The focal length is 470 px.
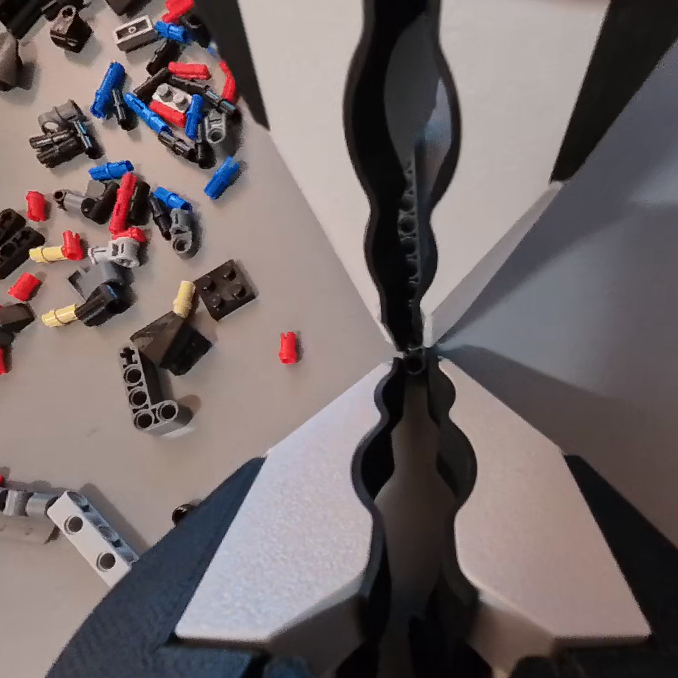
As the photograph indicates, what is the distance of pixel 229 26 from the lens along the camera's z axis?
0.328 feet

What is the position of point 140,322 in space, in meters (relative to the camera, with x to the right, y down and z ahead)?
(-0.067, -0.003, 0.183)

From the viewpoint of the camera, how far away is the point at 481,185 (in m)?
0.096

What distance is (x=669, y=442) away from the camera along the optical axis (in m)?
0.124

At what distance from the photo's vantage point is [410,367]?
15.2 cm

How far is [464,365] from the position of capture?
149 millimetres

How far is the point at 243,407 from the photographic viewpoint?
16.2 cm

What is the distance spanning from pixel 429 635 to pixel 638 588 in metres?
0.083

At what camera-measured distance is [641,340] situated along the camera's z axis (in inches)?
5.42

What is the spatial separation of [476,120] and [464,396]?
5.6 centimetres

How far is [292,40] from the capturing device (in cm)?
9.6

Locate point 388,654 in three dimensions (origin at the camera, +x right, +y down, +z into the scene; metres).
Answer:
(0.014, 0.091, 0.123)

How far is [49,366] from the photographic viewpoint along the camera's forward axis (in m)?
0.185

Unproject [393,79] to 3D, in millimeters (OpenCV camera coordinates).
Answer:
(14, -56, 115)

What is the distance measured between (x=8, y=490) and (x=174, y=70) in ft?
0.543
